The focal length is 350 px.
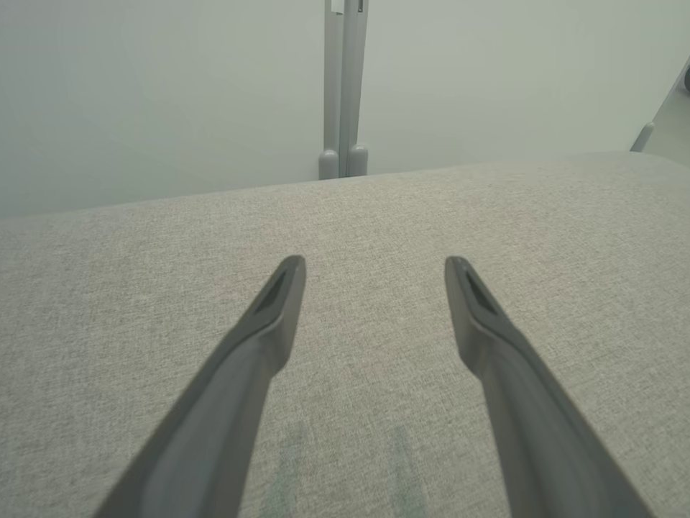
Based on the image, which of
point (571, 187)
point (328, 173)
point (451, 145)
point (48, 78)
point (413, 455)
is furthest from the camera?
point (451, 145)

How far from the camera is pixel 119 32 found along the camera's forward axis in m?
0.435

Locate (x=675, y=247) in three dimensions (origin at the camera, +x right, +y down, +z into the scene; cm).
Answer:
(28.7, -0.9, 28.2)

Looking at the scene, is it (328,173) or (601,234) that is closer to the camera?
(601,234)

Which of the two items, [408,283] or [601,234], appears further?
[601,234]

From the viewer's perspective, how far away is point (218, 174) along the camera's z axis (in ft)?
1.995

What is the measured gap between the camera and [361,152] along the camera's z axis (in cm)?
67.8

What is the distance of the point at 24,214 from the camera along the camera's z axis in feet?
1.754

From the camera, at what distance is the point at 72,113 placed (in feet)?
1.557

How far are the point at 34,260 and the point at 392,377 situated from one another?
24.2 centimetres

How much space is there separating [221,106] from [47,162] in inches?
10.14

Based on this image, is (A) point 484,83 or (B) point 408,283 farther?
(A) point 484,83

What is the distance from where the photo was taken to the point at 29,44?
1.348ft

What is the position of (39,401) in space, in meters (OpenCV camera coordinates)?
(-0.140, 0.066, 0.164)

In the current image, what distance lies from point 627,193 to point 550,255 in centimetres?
18.4

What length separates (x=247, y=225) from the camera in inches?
10.78

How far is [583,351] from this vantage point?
0.197 meters

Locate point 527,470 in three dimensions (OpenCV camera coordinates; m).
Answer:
(0.031, 0.036, 0.058)

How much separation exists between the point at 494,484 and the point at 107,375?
0.609ft

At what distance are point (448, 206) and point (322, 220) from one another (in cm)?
11.5

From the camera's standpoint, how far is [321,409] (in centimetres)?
16.7

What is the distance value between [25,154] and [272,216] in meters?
0.446

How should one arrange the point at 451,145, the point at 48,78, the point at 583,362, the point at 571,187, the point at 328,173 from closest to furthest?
the point at 583,362 → the point at 571,187 → the point at 48,78 → the point at 328,173 → the point at 451,145
